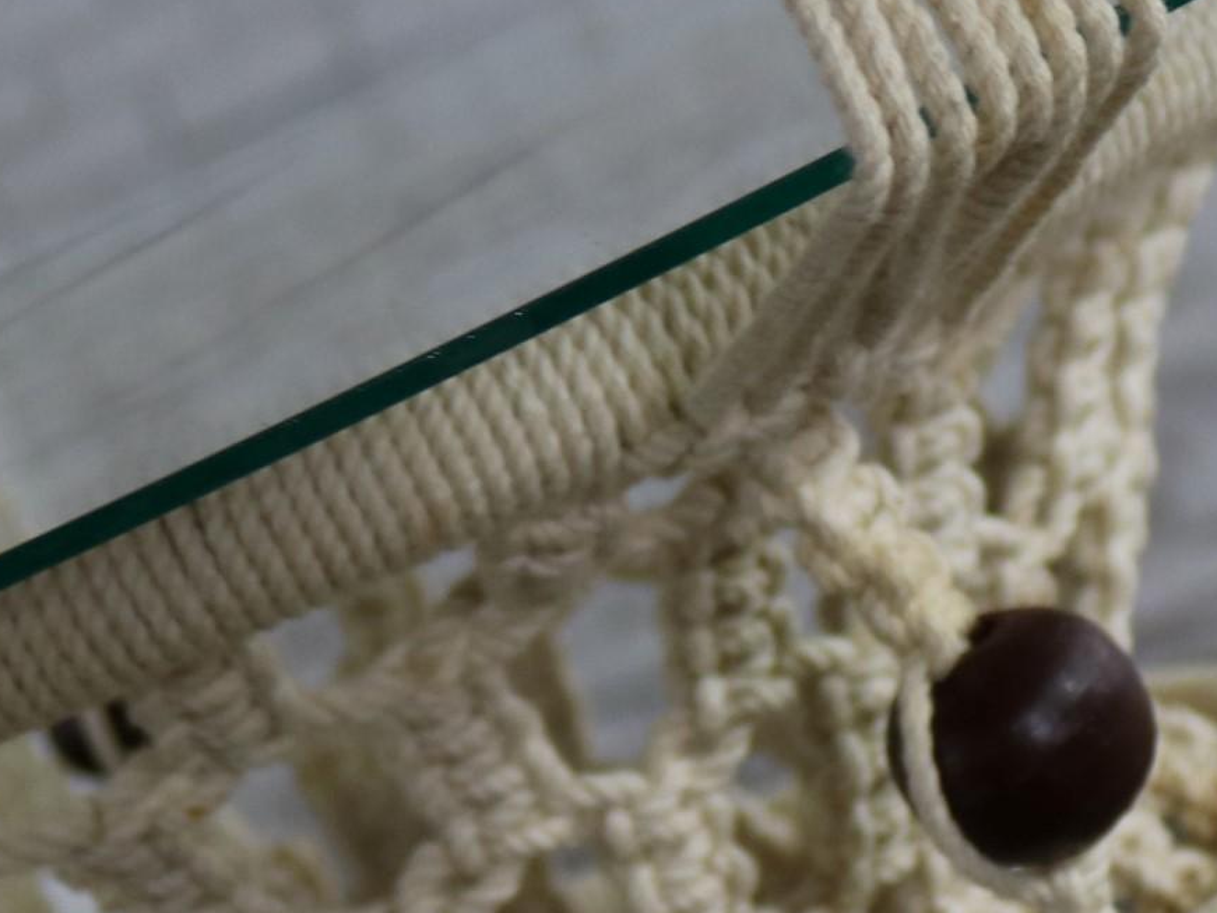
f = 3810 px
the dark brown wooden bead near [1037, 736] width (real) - 0.025 meters
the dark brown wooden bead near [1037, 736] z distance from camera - 0.366 meters
